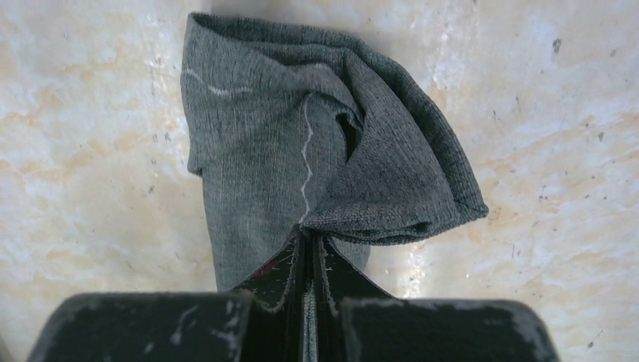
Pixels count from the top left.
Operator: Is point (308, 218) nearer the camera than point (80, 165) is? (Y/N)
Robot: Y
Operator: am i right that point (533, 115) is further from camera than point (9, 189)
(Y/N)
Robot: N
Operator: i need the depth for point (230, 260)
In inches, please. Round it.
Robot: 8in
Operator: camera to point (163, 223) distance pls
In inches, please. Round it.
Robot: 8in
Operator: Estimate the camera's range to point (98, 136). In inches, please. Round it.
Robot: 7in
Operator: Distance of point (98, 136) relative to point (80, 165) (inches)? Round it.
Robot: 1in
